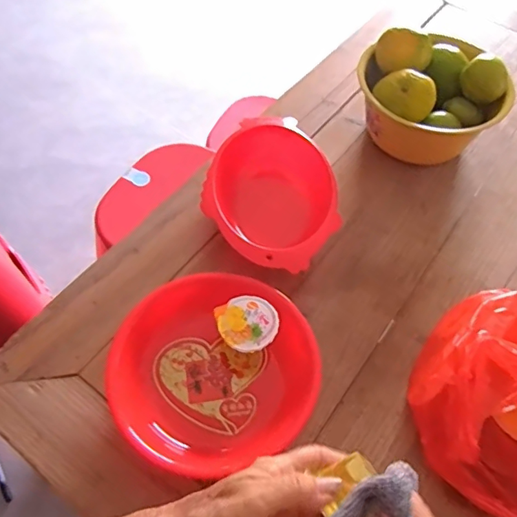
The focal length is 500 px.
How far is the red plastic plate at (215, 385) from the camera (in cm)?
47.8
